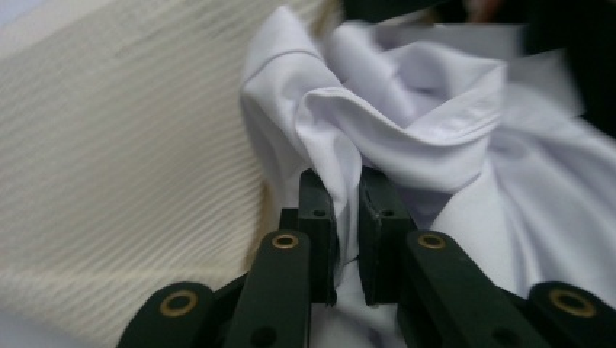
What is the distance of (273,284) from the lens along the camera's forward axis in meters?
0.058

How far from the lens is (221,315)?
0.061 metres

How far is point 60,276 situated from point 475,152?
0.582 feet

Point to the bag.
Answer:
(109, 145)

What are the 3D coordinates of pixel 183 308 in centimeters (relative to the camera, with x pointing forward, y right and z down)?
(5.6, -2.2, 2.4)

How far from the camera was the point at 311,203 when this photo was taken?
0.269 ft

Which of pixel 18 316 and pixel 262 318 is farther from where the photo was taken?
pixel 18 316

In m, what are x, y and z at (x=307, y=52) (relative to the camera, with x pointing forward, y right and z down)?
(0.093, 0.000, -0.036)

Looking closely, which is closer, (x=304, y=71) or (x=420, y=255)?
(x=420, y=255)

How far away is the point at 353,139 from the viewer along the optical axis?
3.53 inches

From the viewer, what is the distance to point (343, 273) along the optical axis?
0.082 meters

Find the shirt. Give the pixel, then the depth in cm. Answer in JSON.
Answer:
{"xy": [449, 145], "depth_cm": 8.9}

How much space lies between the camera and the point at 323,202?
0.082 metres

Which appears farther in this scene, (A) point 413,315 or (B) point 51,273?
(B) point 51,273

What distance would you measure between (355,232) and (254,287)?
36mm

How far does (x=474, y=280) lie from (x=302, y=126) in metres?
0.055

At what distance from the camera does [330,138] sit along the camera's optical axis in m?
0.088

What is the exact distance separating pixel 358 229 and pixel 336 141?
25mm

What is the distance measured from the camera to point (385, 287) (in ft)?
0.250
